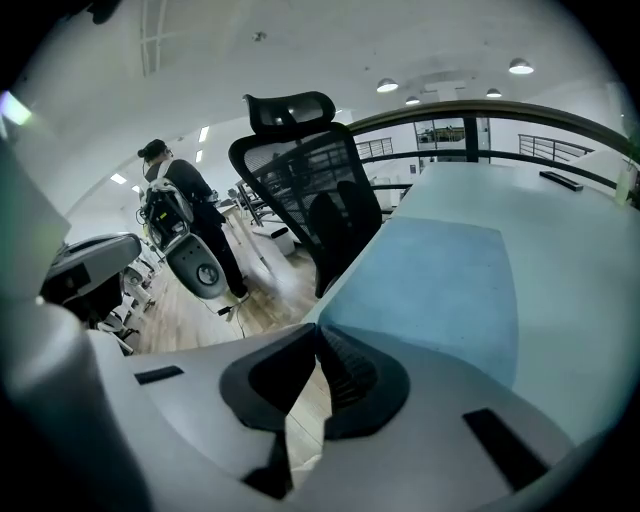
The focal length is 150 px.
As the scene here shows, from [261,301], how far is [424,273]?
153.4 cm

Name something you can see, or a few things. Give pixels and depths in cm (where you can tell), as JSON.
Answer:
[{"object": "backpack", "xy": [170, 200]}, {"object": "notebook", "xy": [440, 290], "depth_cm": 12.3}]

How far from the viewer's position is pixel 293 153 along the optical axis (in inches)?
16.85

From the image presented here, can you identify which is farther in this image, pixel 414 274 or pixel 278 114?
pixel 278 114

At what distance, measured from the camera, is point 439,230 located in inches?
6.86

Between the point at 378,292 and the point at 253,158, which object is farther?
the point at 253,158

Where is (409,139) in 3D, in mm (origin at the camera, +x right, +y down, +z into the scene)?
(3499, -4396, 4683)

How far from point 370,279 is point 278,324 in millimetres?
1252

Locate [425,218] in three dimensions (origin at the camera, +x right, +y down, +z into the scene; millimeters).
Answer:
(165, -51, 210)

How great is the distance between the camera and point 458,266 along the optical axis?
0.131m

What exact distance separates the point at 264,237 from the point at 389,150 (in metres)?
5.968

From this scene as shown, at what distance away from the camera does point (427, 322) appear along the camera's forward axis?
0.363 ft

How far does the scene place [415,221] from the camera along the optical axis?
21.1cm

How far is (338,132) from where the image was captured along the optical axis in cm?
52.5

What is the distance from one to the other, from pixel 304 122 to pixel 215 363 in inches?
24.69

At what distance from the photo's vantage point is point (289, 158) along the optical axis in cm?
42.0

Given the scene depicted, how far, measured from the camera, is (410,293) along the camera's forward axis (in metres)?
0.131

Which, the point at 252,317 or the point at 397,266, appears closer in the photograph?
the point at 397,266
